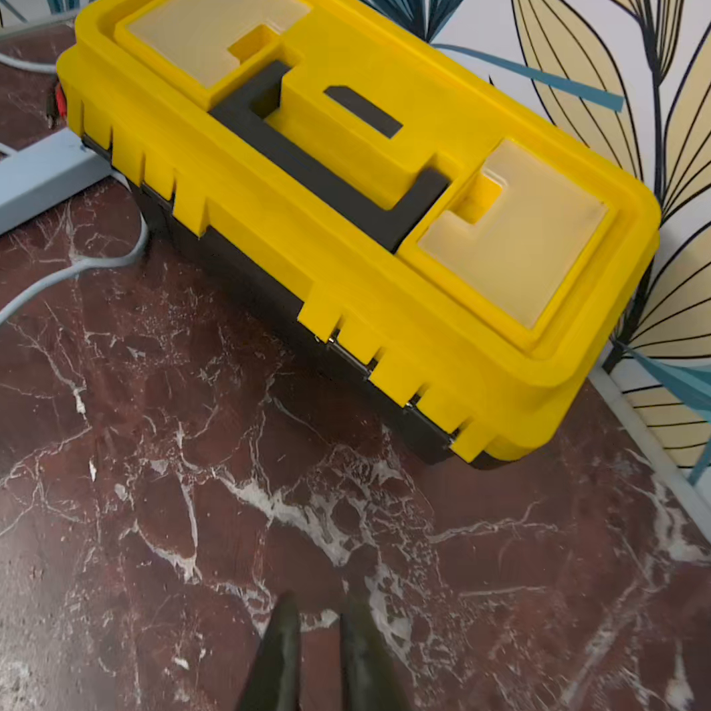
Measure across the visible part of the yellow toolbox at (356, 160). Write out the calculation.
True size: about 17.7 cm
Endpoints: (265, 303), (430, 47)
Size in pixels = sqrt((430 - 265)^2 + (303 - 47)^2) = 305 px
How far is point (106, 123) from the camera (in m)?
0.274
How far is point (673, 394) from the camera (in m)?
0.386
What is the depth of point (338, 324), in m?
0.248
